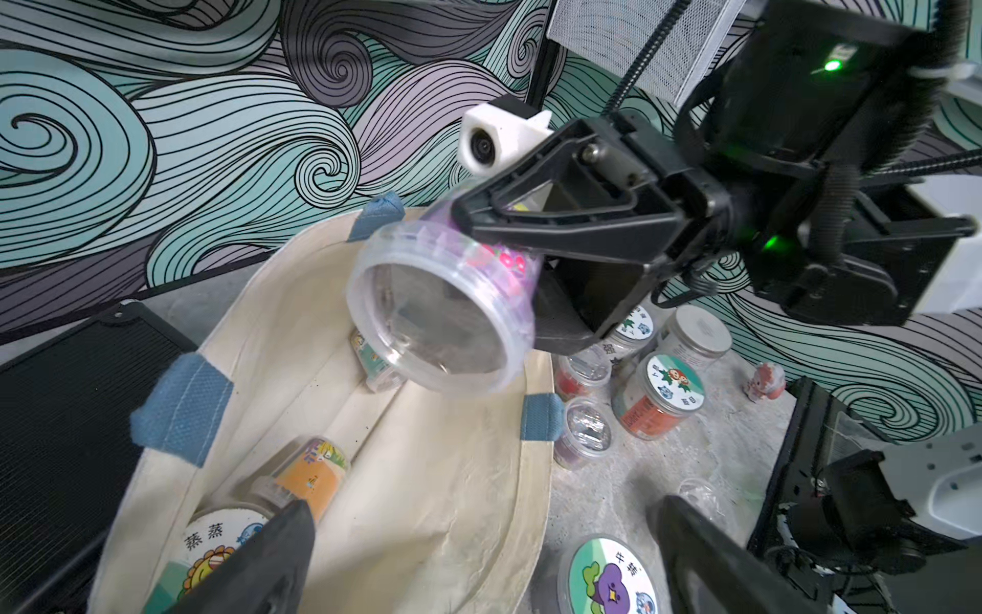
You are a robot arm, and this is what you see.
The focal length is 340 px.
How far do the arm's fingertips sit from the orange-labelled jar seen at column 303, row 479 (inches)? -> 11.4 in.
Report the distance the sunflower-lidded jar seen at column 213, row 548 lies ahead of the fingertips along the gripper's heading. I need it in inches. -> 3.4 in.
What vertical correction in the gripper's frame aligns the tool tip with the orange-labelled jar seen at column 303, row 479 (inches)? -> 7.1 in down.
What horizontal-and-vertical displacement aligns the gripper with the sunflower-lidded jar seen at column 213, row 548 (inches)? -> 7.7 in left, then 6.5 in down.
